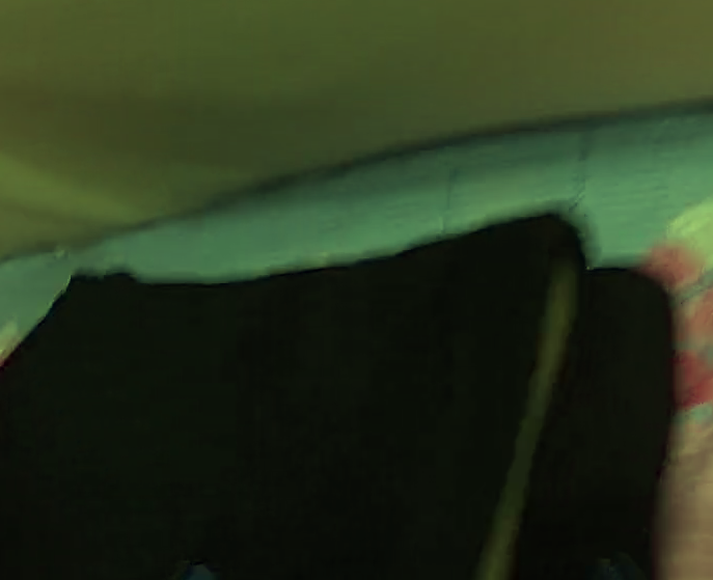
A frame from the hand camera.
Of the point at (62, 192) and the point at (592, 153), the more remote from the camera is the point at (62, 192).
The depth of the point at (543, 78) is 267mm.
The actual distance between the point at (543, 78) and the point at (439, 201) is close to 83mm.
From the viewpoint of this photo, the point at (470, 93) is 286mm away.
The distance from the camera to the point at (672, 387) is 177mm.
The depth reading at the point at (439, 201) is 319mm.
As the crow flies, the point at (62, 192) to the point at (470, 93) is 309mm.
